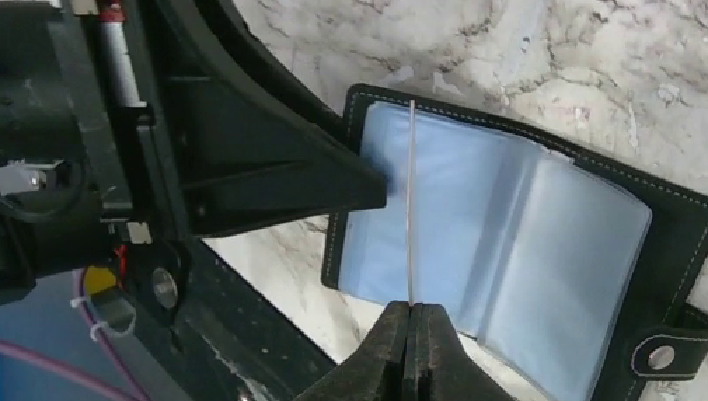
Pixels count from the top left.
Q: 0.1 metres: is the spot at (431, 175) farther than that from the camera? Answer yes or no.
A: Yes
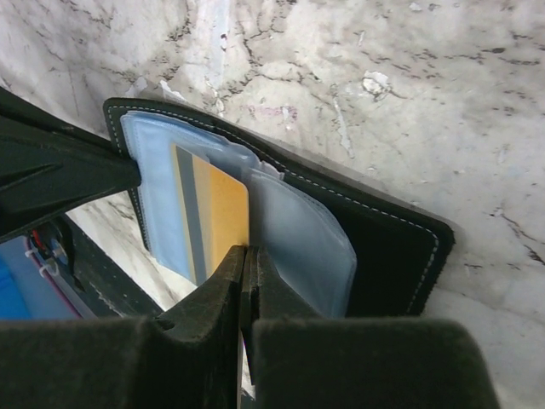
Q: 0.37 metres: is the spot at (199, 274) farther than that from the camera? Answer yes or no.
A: No
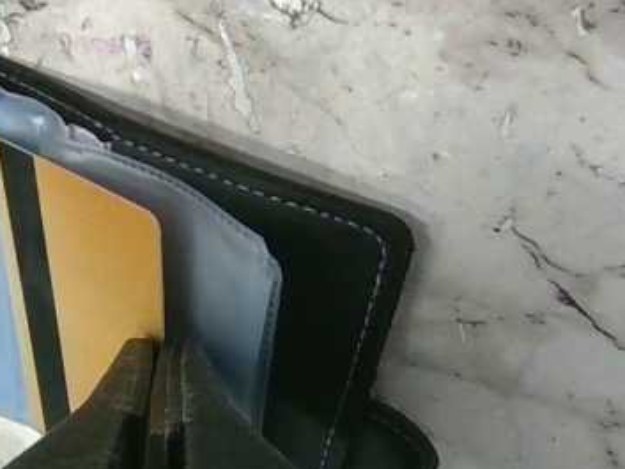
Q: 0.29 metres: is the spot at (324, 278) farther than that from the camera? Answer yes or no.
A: No
